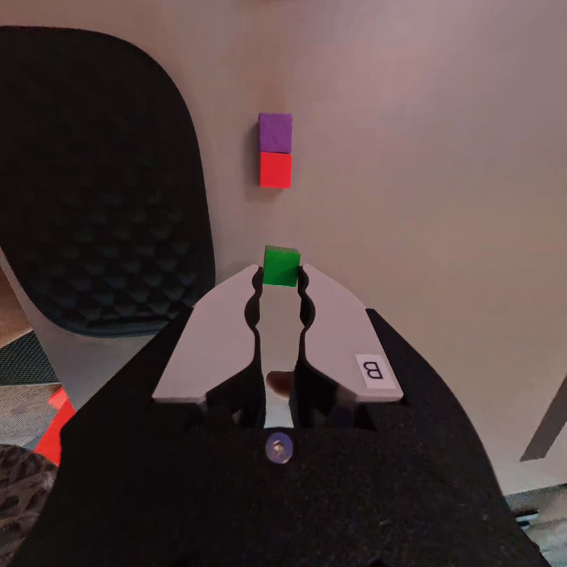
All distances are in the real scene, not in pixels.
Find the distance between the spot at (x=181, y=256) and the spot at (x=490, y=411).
Approximately 41.8 cm
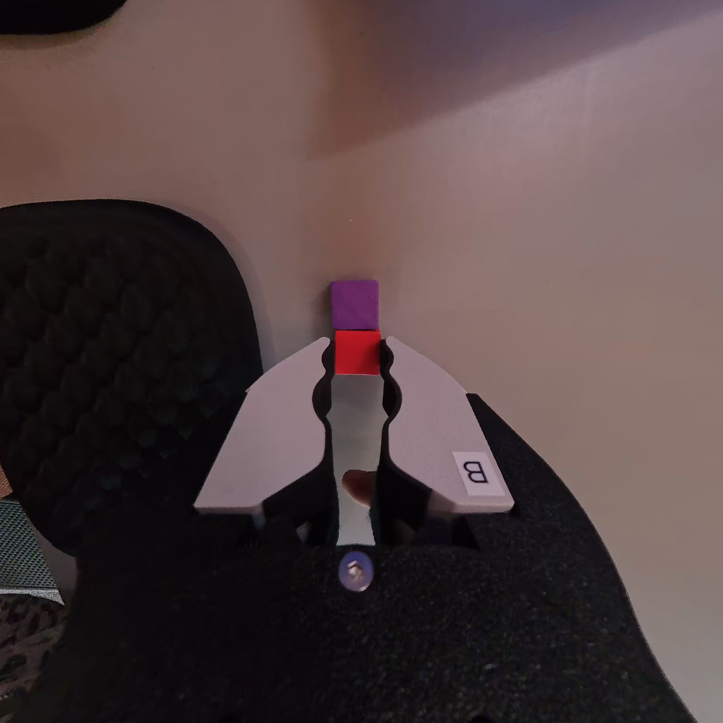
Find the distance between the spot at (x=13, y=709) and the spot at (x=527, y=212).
Approximately 39.0 cm
